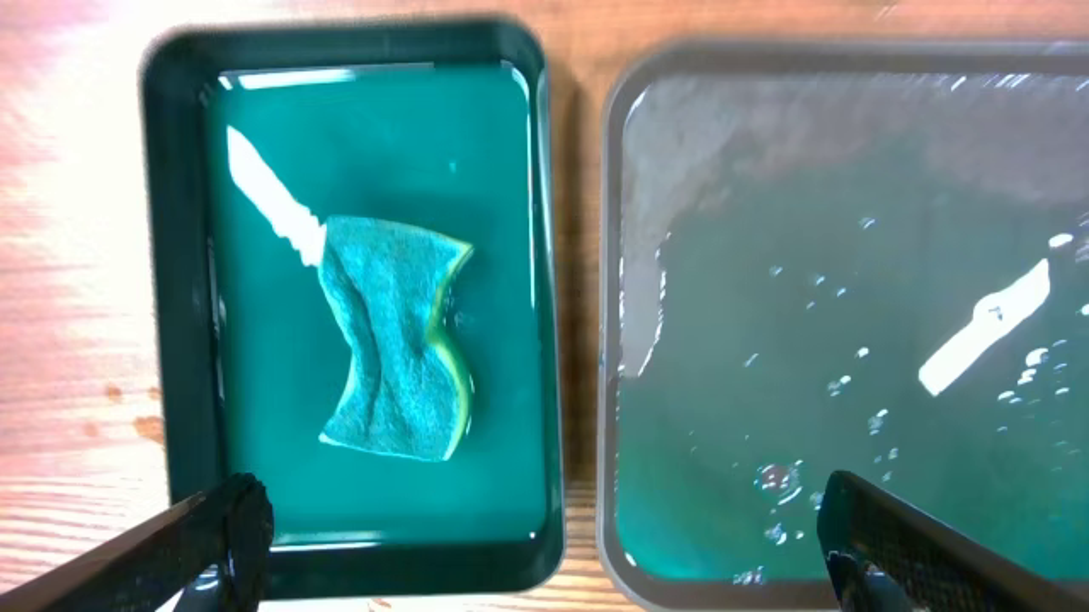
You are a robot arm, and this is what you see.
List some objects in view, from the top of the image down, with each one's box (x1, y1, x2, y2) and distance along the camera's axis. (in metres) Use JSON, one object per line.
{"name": "green tray", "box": [141, 19, 563, 598], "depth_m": 0.285}
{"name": "gray tray", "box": [597, 41, 1089, 609], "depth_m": 0.292}
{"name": "white plastic knife", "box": [226, 126, 327, 267], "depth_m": 0.288}
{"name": "teal cloth", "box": [318, 216, 471, 461], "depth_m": 0.260}

